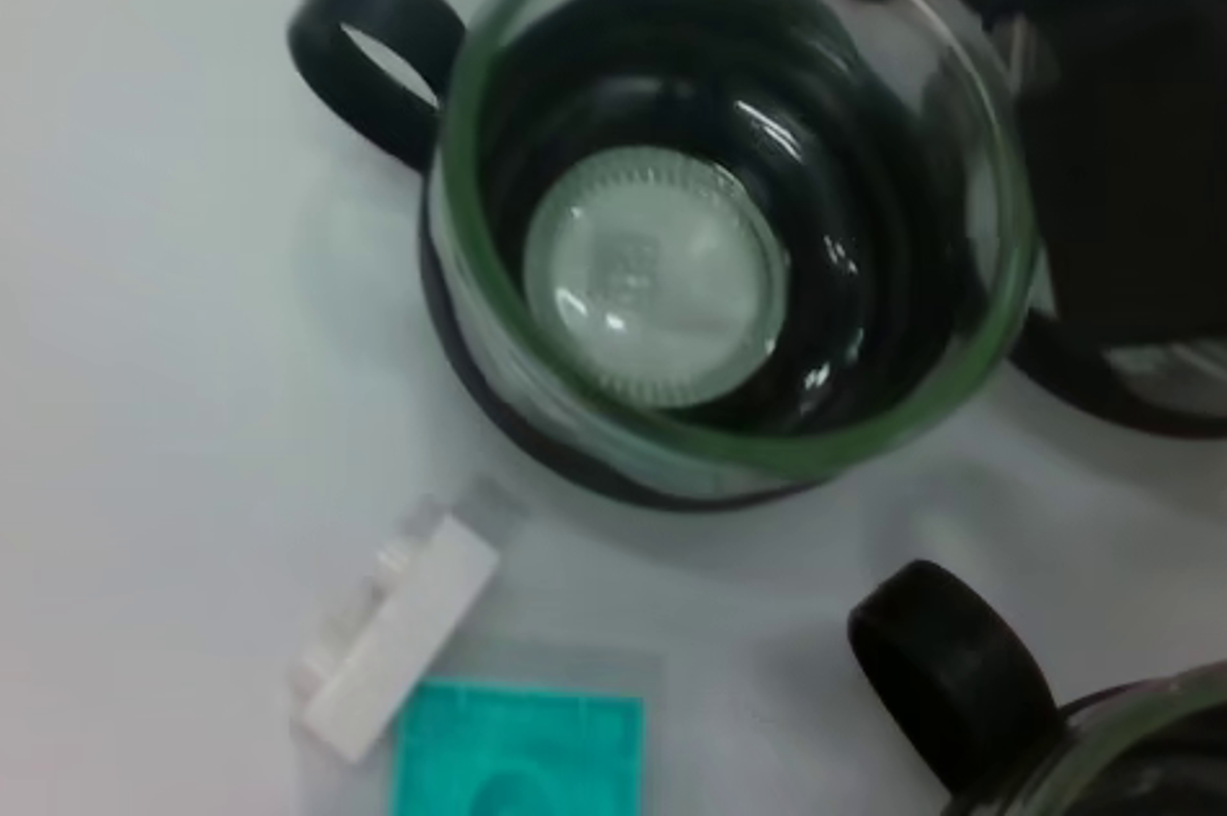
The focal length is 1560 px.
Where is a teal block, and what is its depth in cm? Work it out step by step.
Position in the image: (484, 750)
Endpoints: (399, 748), (641, 748)
Apparent span = 641 - 399 = 242 px
Physical span ≈ 3.1 cm
Depth = focal length × physical span / apparent span = 1560 × 3.1 / 242 = 20.0 cm
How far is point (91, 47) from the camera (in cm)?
22.7
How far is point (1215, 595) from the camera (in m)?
0.231
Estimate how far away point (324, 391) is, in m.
0.218
